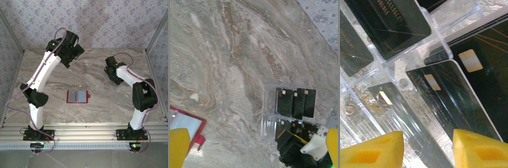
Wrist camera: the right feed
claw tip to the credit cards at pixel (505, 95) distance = 46 mm
